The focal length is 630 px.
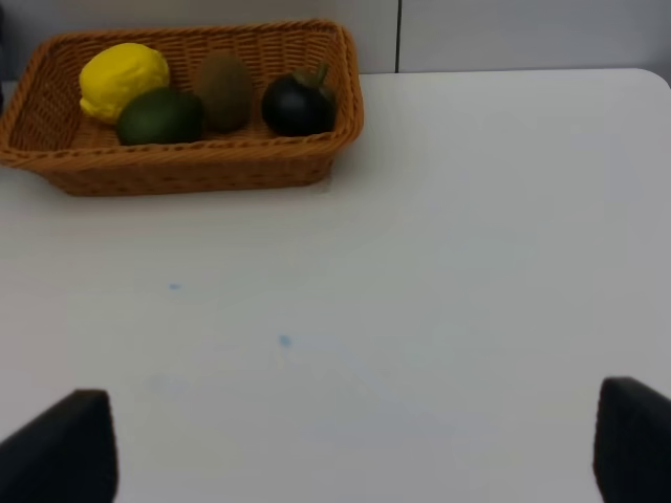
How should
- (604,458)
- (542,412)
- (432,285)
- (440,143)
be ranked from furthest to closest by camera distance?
(440,143) → (432,285) → (542,412) → (604,458)

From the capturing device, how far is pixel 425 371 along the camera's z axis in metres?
0.437

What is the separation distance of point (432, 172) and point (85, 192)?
31.0 cm

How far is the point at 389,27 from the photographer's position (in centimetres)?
65.7

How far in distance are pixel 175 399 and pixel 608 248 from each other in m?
0.353

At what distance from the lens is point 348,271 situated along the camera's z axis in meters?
0.502

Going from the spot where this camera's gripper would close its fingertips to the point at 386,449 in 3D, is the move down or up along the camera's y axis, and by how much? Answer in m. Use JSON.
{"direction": "down", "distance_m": 0.091}

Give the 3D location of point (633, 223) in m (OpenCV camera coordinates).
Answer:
(0.250, -0.027, 0.531)

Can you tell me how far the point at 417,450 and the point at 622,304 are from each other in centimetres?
19.7

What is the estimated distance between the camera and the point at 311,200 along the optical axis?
0.561 meters

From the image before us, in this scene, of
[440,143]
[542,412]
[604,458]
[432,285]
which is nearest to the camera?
[604,458]

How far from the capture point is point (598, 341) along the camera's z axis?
451mm

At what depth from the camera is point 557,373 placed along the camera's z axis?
0.434 metres

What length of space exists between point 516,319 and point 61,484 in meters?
0.408

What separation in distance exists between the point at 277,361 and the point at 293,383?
22 millimetres

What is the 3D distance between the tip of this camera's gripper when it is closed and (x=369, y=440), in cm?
29.7

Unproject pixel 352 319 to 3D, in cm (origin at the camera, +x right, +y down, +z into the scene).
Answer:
(1.5, 4.7, 47.0)

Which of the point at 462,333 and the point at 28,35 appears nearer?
the point at 462,333

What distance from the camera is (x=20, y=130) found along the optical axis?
0.535m

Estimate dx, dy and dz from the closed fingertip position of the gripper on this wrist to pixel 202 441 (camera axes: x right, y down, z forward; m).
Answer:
(-0.088, 0.088, 0.287)

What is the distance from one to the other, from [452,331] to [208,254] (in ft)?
0.678

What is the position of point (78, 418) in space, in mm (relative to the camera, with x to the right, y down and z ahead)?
(-42, 27, 104)

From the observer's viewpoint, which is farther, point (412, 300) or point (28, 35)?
point (28, 35)

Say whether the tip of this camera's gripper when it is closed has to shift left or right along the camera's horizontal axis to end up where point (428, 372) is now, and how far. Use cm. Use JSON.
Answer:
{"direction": "right", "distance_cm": 6.1}

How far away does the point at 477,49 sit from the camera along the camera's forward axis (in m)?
0.678

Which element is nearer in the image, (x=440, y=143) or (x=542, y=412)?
(x=542, y=412)

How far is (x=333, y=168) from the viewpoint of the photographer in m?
0.592
